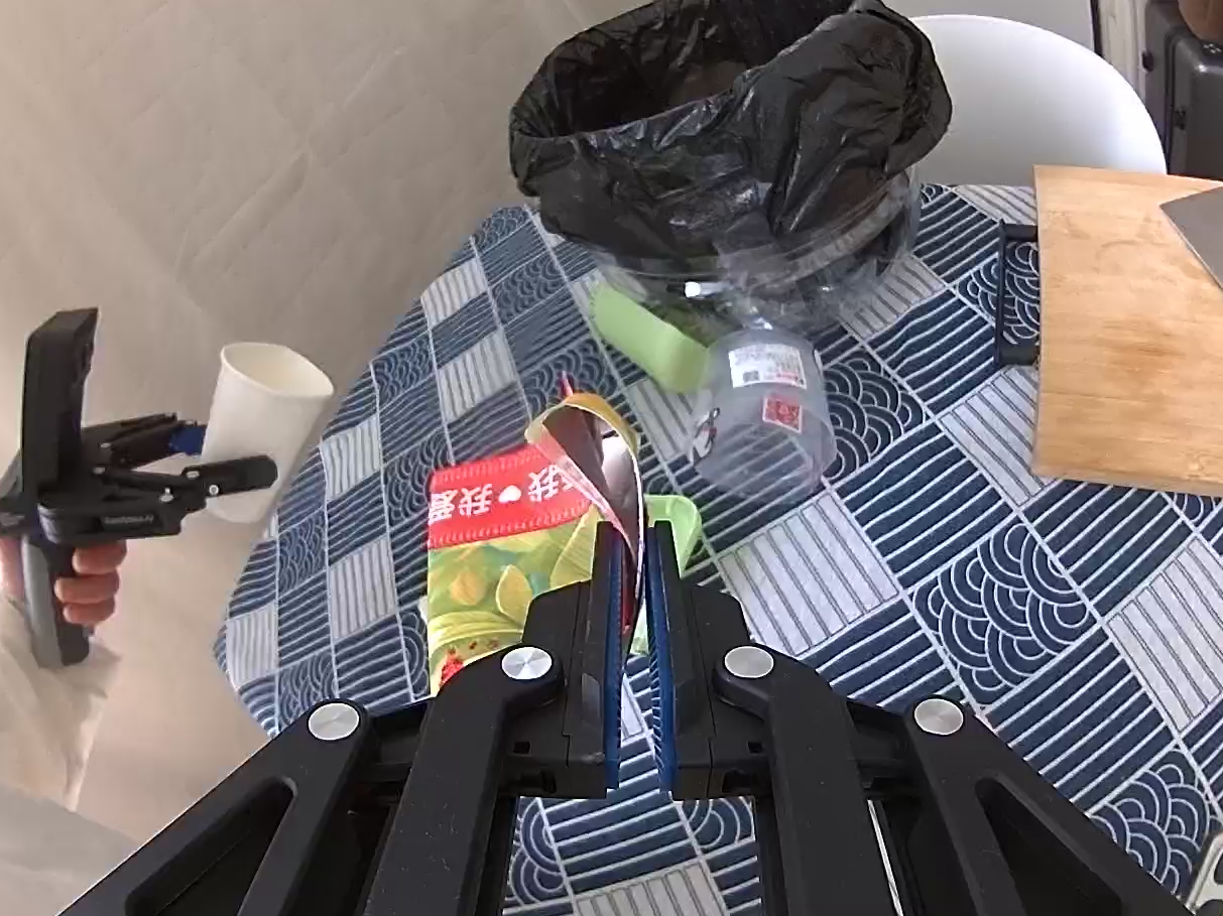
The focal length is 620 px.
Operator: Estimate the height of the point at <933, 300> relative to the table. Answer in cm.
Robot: 0.0 centimeters
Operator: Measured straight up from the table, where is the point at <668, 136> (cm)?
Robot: 18.2 centimeters
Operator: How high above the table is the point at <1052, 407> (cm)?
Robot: 1.6 centimeters
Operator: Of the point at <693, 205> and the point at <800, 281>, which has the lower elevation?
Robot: the point at <800, 281>
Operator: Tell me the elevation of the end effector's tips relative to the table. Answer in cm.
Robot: 19.6 centimeters
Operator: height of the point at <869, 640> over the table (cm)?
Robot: 0.0 centimeters
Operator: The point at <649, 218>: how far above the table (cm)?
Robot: 14.0 centimeters
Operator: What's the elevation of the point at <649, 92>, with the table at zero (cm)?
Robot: 12.0 centimeters
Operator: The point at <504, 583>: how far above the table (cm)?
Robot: 18.5 centimeters
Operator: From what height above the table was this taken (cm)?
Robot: 30.7 centimeters
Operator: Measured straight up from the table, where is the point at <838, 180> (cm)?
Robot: 12.8 centimeters
